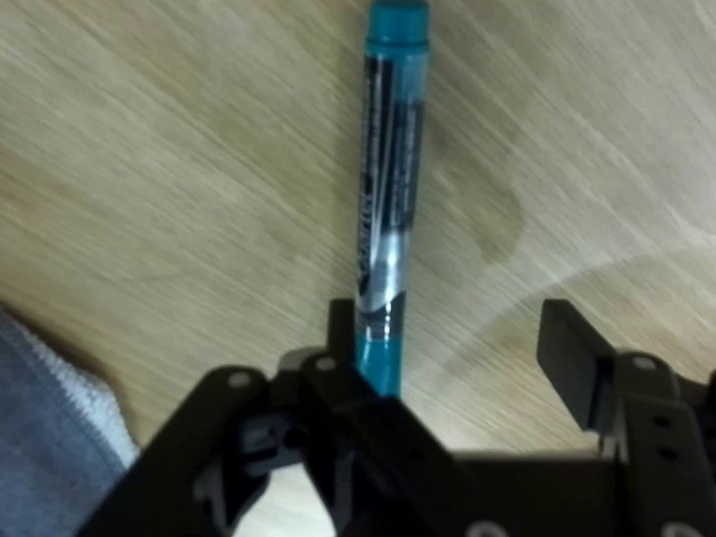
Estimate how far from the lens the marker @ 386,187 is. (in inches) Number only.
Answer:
5.5
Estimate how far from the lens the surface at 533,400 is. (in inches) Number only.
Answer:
8.4
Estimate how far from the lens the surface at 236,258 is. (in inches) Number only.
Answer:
6.8
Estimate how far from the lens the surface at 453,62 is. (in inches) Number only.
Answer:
5.6
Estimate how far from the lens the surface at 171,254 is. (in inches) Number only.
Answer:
6.7
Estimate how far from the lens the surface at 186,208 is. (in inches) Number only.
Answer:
6.4
